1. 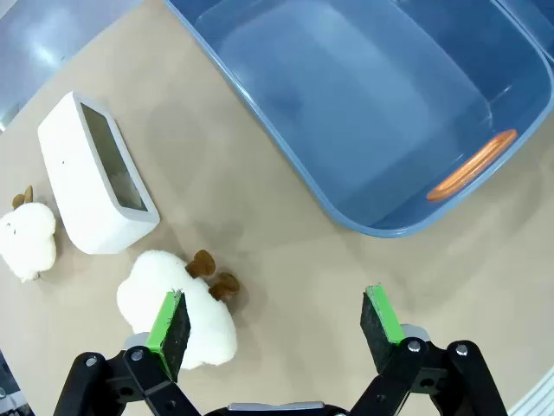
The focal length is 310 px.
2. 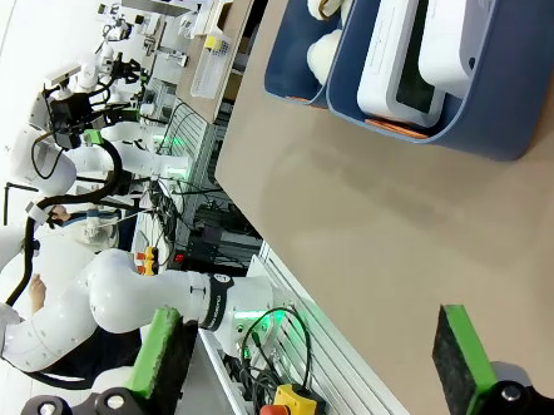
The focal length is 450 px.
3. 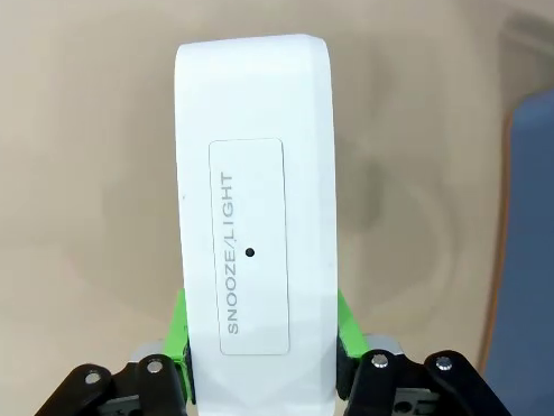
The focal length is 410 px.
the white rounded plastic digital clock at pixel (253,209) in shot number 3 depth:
5 inches
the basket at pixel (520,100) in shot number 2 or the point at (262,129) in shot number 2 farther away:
The point at (262,129) in shot number 2
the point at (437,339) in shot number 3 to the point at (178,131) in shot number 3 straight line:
8 inches
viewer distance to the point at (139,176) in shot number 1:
10 inches
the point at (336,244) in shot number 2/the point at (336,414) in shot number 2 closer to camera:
The point at (336,244) in shot number 2
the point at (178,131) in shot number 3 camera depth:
5 inches
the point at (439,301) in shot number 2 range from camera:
15 inches
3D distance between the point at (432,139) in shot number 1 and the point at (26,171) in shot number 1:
17 inches
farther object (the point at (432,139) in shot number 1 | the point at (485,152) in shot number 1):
The point at (432,139) in shot number 1
